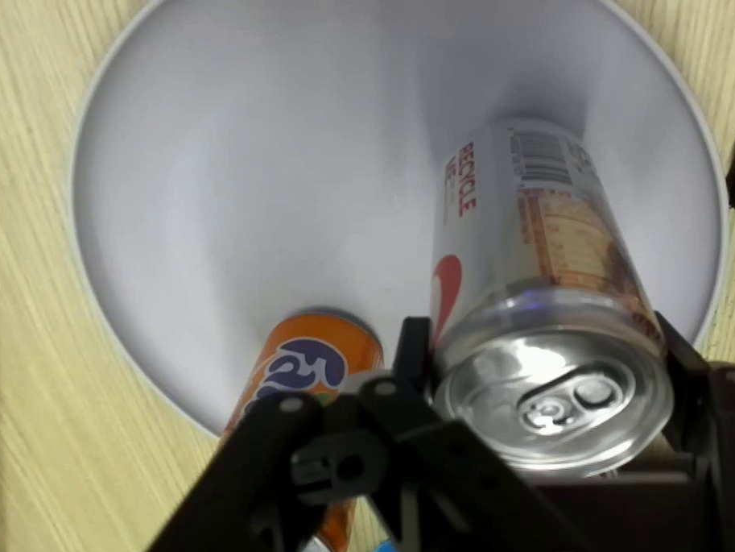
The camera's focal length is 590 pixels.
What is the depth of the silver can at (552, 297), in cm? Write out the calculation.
True size: about 5.3 cm
Opposite edges: (430, 303), (645, 294)
Apparent size = sqrt((645 - 430)^2 + (303 - 294)^2) = 215 px
Depth = focal length * true size / apparent size = 590 * 5.3 / 215 = 14.5 cm
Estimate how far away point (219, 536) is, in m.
0.08
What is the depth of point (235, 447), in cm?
10.1
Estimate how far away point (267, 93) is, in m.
0.22
